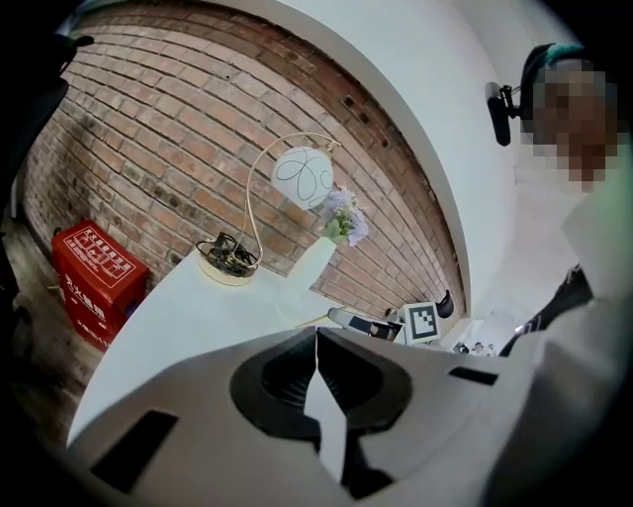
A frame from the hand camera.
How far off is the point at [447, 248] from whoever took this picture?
Somewhere near 32.5 inches.
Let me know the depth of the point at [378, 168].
19.2 inches or so.
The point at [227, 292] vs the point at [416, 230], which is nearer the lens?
I'd say the point at [227, 292].
